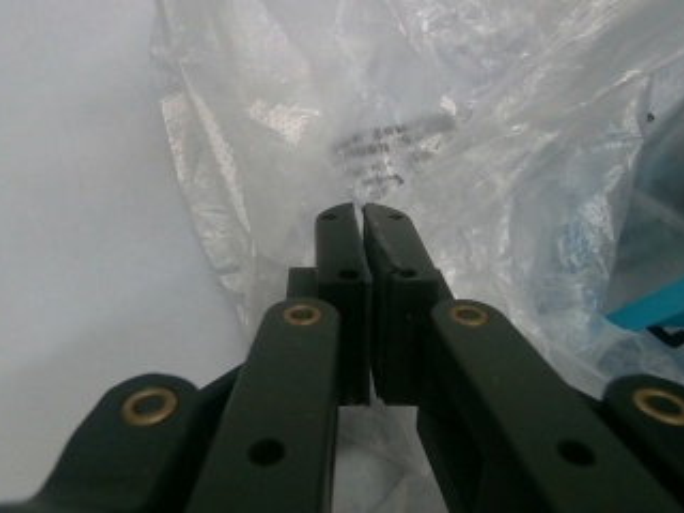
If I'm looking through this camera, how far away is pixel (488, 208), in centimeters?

10.4 cm

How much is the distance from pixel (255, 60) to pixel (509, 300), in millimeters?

90 mm

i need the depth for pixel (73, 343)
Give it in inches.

3.9 in

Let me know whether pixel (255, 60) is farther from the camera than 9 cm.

Yes

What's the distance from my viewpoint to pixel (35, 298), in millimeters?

101 mm

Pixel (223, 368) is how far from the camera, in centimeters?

10.1 cm

